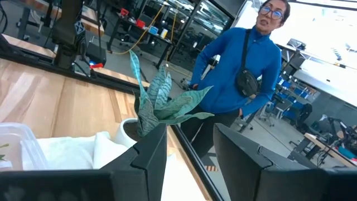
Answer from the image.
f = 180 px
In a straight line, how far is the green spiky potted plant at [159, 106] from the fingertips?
~26.6 centimeters.
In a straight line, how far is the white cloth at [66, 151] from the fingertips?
~33.4 centimeters.
